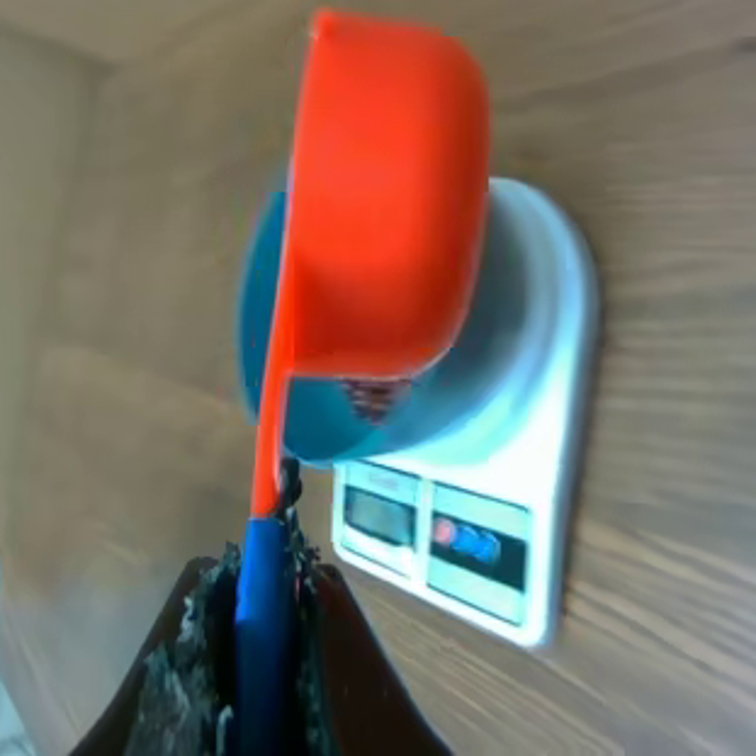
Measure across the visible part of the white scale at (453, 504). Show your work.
Physical size ≈ 21.6 cm
Edge pixels: (438, 607), (496, 178)
Size in pixels = √((496 - 438)² + (607 - 178)²) = 433 px
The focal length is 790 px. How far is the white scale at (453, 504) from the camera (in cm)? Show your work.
Distance = focal length · physical size / size in pixels = 790 · 21.6 / 433 = 39.4 cm
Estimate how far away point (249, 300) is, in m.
0.44
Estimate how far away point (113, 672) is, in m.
0.72
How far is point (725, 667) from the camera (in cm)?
29.4
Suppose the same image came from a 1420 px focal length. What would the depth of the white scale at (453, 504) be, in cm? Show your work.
Distance = focal length · physical size / size in pixels = 1420 · 21.6 / 433 = 70.8 cm
